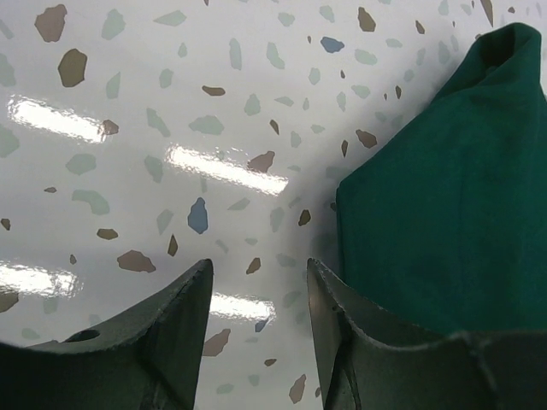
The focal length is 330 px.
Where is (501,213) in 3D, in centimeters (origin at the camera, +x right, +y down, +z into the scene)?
(15.2, 0.4, 22.6)

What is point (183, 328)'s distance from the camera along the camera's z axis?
97 millimetres

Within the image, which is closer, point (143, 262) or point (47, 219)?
point (47, 219)

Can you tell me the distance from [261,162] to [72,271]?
0.412ft

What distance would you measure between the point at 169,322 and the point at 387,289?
145 millimetres

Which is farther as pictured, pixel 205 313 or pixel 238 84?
pixel 238 84

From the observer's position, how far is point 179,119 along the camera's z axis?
19.7 centimetres

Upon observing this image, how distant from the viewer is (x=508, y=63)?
0.695 ft

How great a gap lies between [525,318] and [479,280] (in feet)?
0.22

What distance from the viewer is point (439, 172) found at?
204mm

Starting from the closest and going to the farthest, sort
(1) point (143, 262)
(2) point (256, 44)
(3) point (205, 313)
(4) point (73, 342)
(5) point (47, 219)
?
(4) point (73, 342)
(3) point (205, 313)
(5) point (47, 219)
(1) point (143, 262)
(2) point (256, 44)

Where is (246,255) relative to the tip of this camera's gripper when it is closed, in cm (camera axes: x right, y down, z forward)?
(-1.3, 0.7, 6.9)

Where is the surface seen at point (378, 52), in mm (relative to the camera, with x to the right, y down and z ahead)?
(77, -120, 255)

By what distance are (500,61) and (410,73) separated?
62 millimetres

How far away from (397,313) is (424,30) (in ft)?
0.76

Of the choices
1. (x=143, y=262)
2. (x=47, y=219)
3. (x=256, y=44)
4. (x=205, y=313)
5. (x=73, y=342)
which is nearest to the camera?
(x=73, y=342)

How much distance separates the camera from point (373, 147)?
0.26m

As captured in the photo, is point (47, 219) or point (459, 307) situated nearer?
point (47, 219)

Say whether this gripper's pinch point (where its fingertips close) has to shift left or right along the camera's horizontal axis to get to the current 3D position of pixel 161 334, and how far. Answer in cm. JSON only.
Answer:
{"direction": "left", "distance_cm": 2.0}

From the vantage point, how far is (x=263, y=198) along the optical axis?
0.724 feet

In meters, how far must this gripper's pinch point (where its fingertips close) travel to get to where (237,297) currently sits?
0.08

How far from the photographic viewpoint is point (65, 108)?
0.565ft

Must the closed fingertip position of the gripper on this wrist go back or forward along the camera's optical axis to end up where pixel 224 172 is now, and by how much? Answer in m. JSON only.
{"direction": "forward", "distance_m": 0.061}

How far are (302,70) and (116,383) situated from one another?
8.57 inches

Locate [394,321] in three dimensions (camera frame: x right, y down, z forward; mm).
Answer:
(28, 27, 80)

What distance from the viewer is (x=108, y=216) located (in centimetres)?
18.3

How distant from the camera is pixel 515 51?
0.23m
